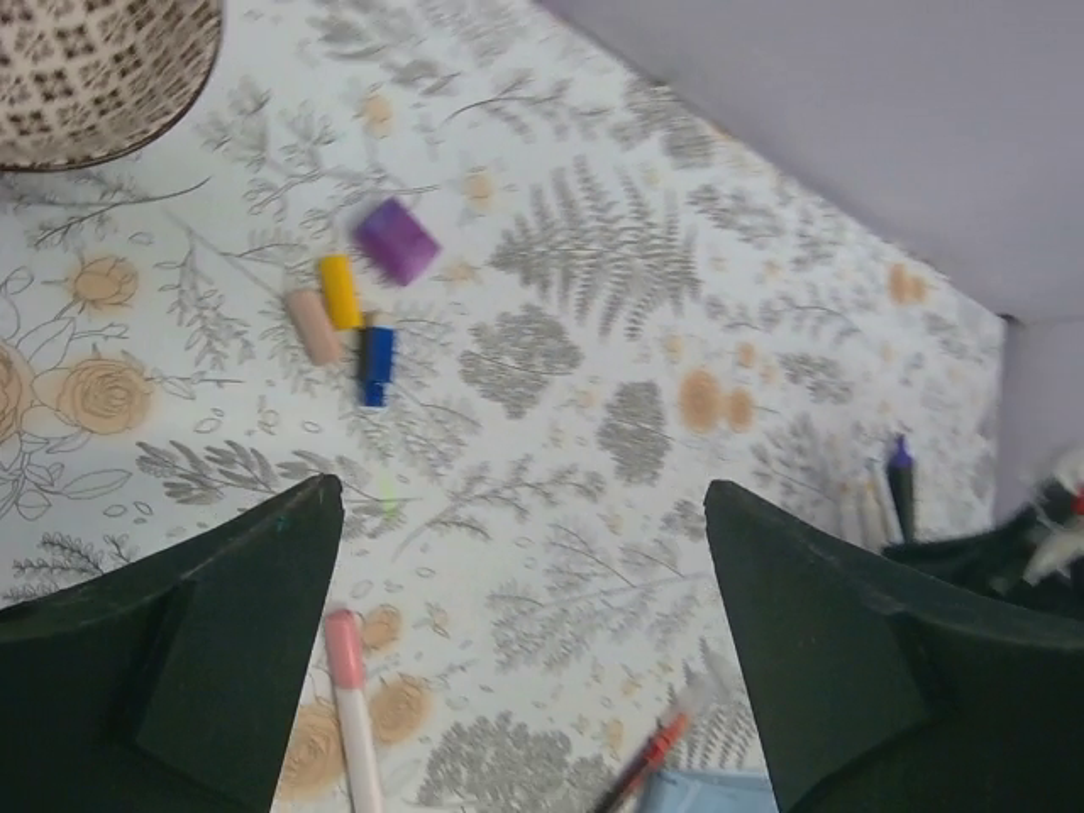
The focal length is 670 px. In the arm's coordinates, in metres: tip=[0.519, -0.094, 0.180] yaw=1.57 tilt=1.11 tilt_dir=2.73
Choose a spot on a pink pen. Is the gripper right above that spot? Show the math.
Pink pen: pixel (341, 625)
Spot straight below the gripper: (292, 481)
Offset right in the image ~ 0.021 m
Offset up in the image ~ -0.059 m
Image right, in the arm's axes = (cos(yaw), sin(yaw)) = (cos(1.57), sin(1.57)) = (0.001, 1.000)
Image up, in the arm's axes = (-sin(yaw), cos(yaw)) = (-1.000, 0.001)
Move = offset right * image right + offset up * image up = 0.021 * (0.001, 1.000) + (-0.059) * (-1.000, 0.001) = (0.059, 0.021) m
New position = tip + move = (0.519, -0.094) + (0.059, 0.021) = (0.578, -0.073) m
Distance to move = sqrt(0.059**2 + 0.021**2) = 0.063 m
Lined up (within 0.02 m)? 0.063 >= 0.02, so no
